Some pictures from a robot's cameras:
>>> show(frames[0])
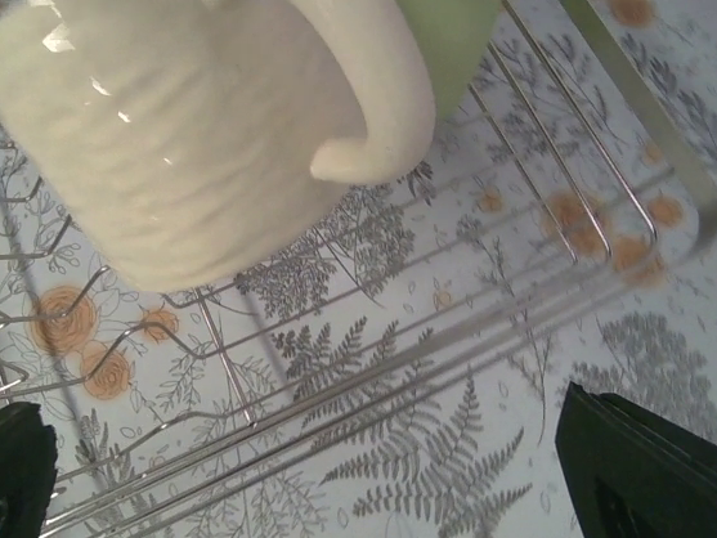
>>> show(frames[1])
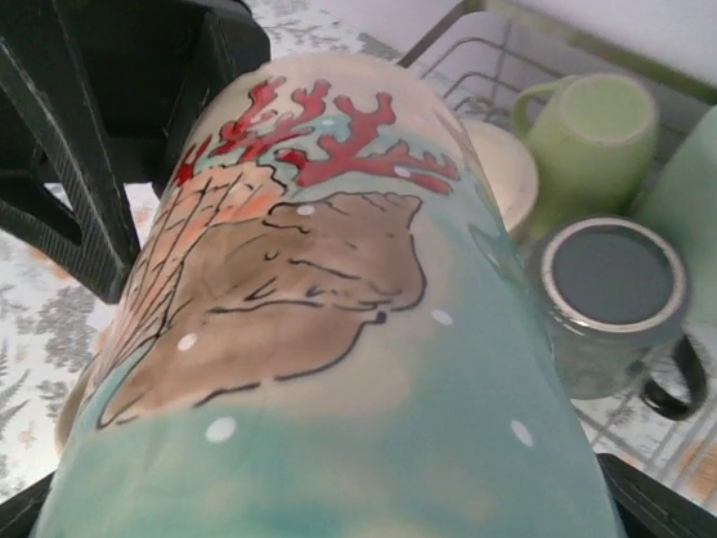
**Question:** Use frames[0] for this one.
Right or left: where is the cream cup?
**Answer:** Left.

